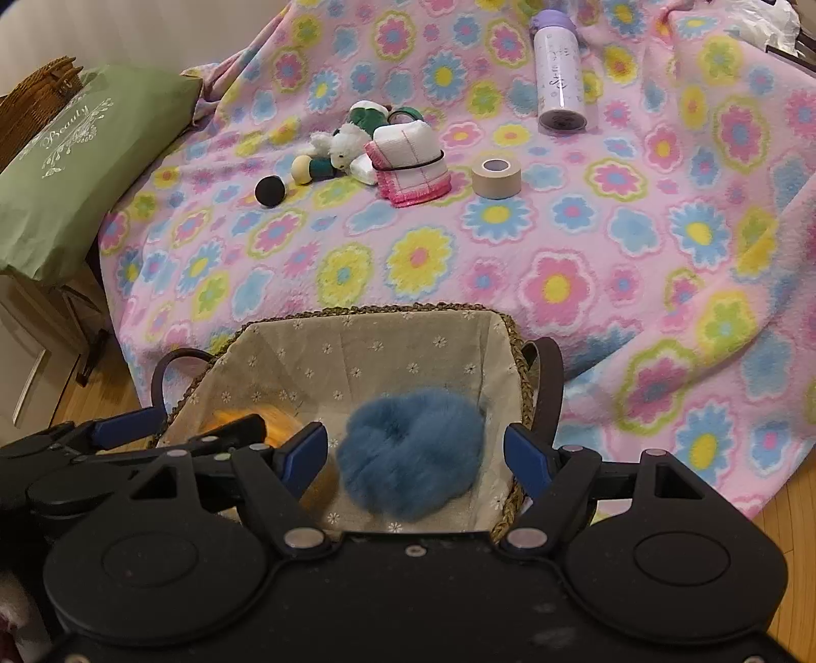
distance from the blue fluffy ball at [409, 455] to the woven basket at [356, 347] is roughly 0.10 m
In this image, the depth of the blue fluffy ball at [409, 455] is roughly 0.24 m.
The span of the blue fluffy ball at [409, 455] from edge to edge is 0.10 m.
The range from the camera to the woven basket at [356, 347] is 0.31 m.
